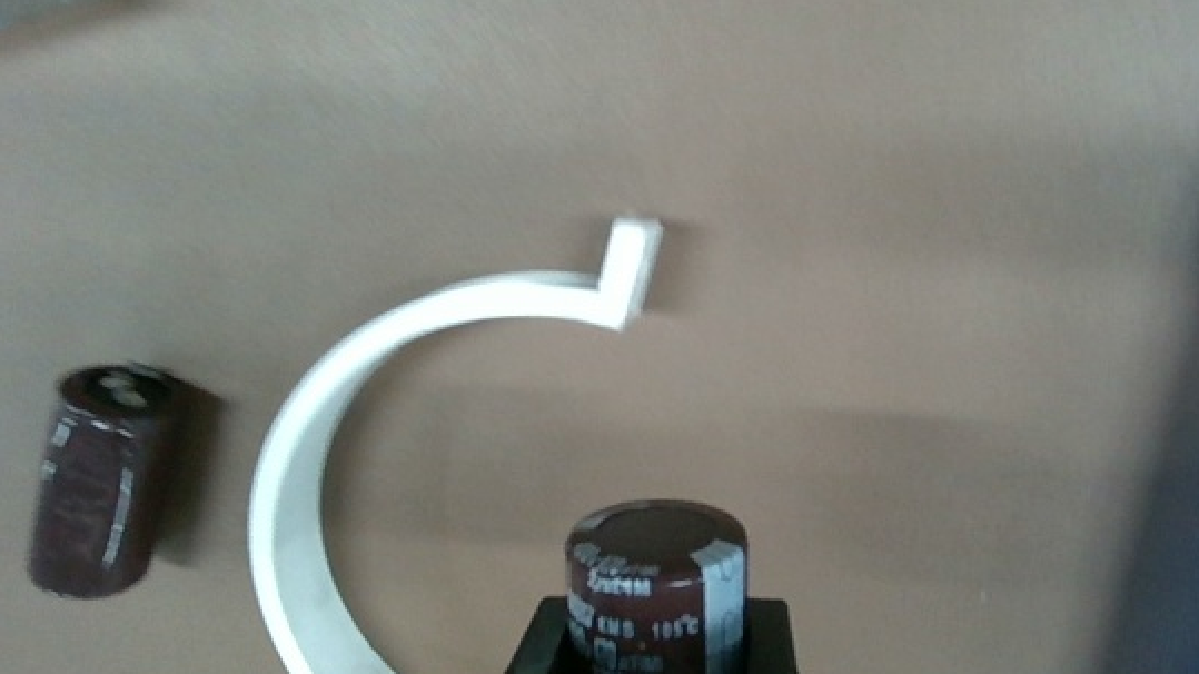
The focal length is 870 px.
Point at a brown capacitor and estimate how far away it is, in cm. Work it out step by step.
Pixel: (107, 470)
Edges: (80, 596), (128, 365)
Size in the image = sqrt((128 - 80)**2 + (596 - 365)**2) = 236 px
True size ~ 6.6 cm
Depth = focal length * true size / size in the image = 870 * 6.6 / 236 = 24.3 cm
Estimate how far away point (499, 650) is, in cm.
26.4
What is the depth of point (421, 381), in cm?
24.2
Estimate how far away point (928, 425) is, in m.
0.233
